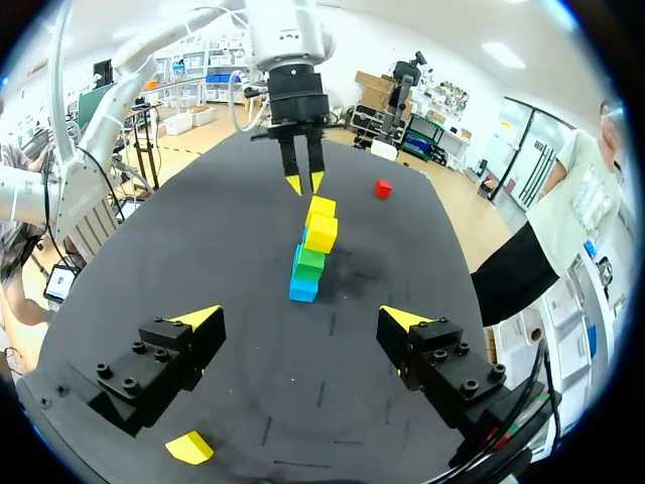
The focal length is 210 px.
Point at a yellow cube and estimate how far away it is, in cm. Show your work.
Position in the image: (324, 227)
Opposite edges: (318, 251), (326, 216)
Size in pixels = sqrt((326 - 318)^2 + (251 - 216)^2) = 36 px
Physical size ≈ 4.1 cm
Distance from the camera = focal length * physical size / size in pixels = 210 * 4.1 / 36 = 23.9 cm
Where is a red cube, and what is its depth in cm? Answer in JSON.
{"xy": [381, 189], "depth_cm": 46.5}
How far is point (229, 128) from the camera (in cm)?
266.6
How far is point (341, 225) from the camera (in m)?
0.38
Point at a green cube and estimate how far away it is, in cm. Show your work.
Position in the image: (309, 262)
Opposite edges: (305, 279), (313, 251)
Size in pixels = sqrt((313 - 305)^2 + (279 - 251)^2) = 29 px
Physical size ≈ 3.3 cm
Distance from the camera = focal length * physical size / size in pixels = 210 * 3.3 / 29 = 23.9 cm
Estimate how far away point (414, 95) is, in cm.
282.5
